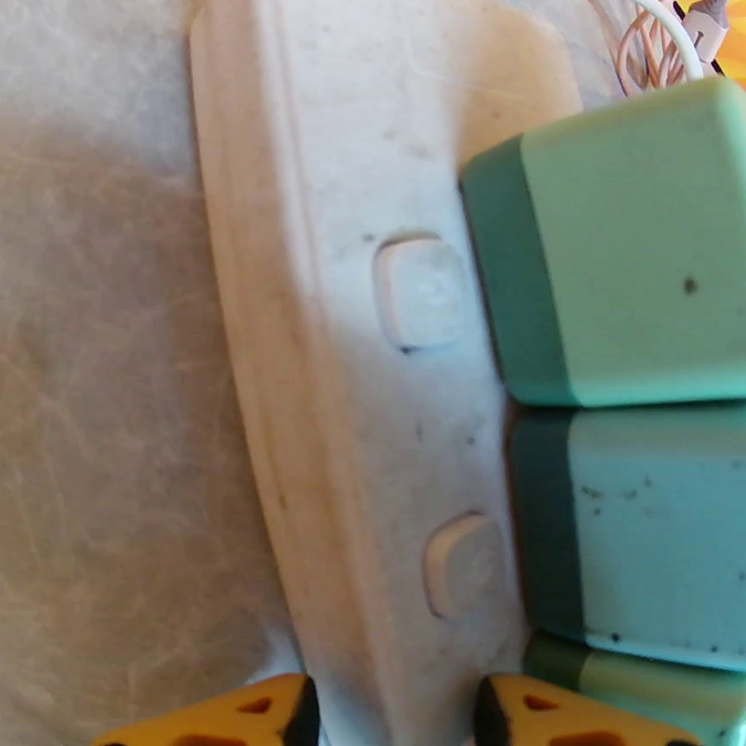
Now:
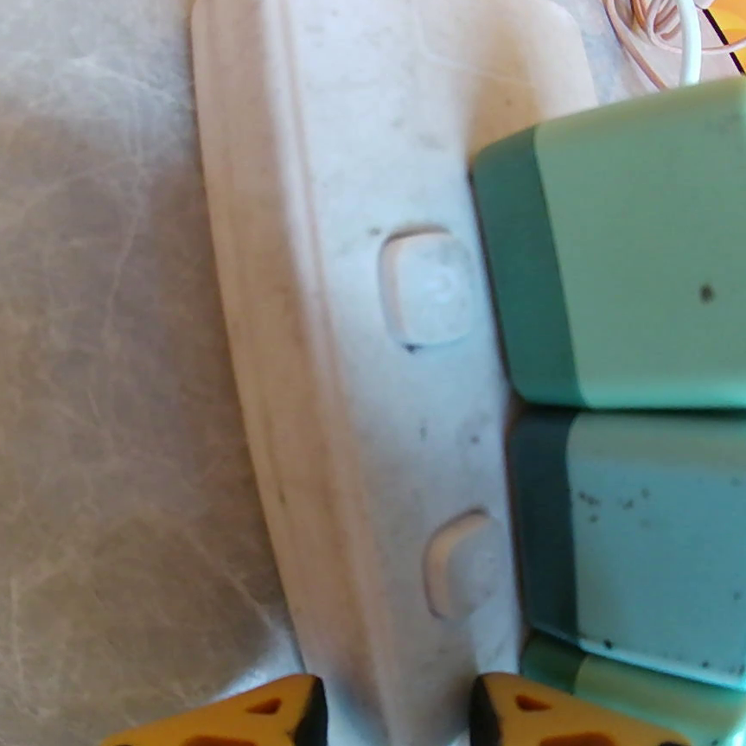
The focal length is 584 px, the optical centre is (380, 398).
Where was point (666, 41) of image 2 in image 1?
hidden
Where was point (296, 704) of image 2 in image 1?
on the gripper
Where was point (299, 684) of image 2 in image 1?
on the gripper
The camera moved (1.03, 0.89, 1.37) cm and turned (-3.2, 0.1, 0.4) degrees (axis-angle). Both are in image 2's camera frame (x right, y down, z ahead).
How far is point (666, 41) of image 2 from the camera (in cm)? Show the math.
Same point in image 1: hidden, so can't triangulate
Depth by eye ≈ 19.1 cm
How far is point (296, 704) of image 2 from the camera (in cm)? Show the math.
Same point in image 1: it moves with the camera, so can't triangulate
Depth by eye ≈ 7.5 cm
